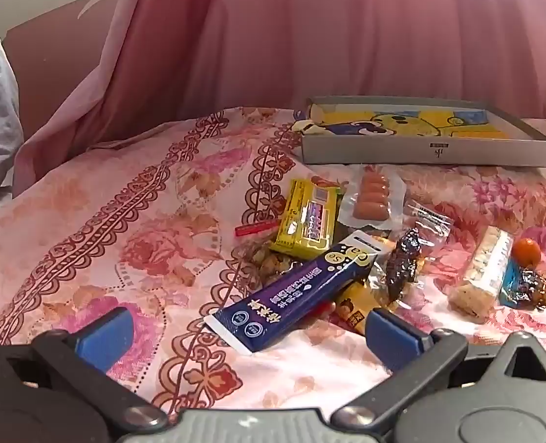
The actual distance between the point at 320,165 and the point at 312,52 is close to 42.2 cm.
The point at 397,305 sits 27.3 cm from the camera.
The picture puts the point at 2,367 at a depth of 6.2 cm.
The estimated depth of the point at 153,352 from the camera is 21.5 cm.
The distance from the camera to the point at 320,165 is 43.0 cm.
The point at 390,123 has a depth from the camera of 57.2 cm.
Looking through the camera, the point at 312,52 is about 72.3 cm away.
